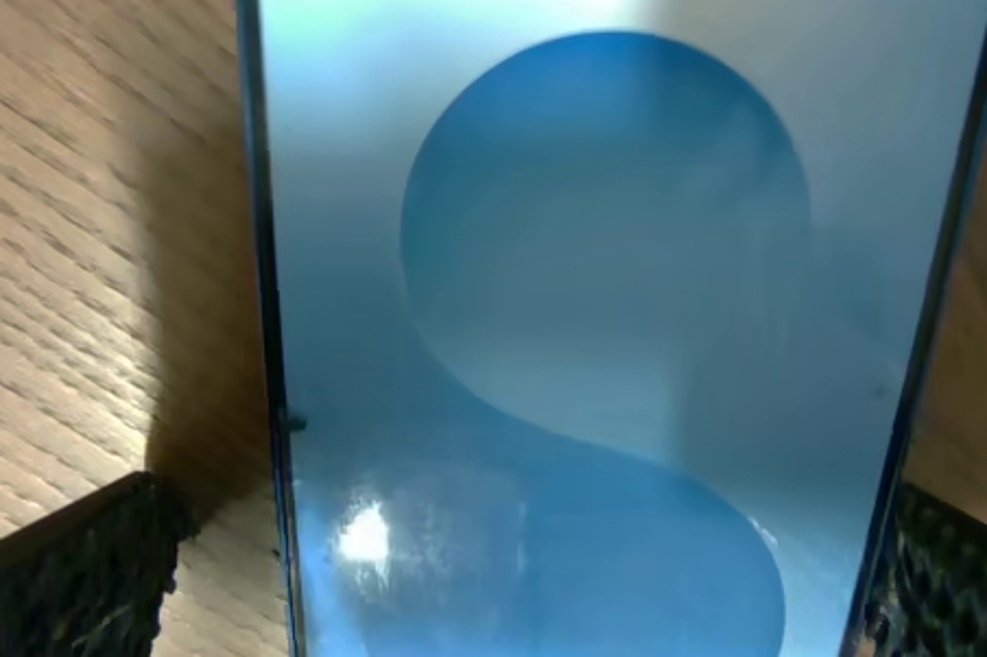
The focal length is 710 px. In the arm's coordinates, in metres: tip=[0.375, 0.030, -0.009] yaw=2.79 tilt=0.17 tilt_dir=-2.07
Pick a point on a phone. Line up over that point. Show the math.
Phone: pixel (619, 81)
Spot straight below the gripper: (513, 515)
Error right in the picture: about 0.011 m
Error up in the picture: about 0.056 m
Picture right, in the arm's axes = (cos(yaw), sin(yaw)) = (cos(2.79), sin(2.79)) = (-0.939, 0.344)
Picture up, in the arm's axes = (-sin(yaw), cos(yaw)) = (-0.344, -0.939)
Move = error right * picture right + error up * picture up = 0.011 * (-0.939, 0.344) + 0.056 * (-0.344, -0.939) = (-0.030, -0.049) m
Target = tip + move = (0.375, 0.030) + (-0.030, -0.049) = (0.345, -0.019) m
Length of the move = sqrt((-0.030)^2 + (-0.049)^2) = 0.057 m
Lined up before the move (within 0.02 m)? 0.057 >= 0.02, so no
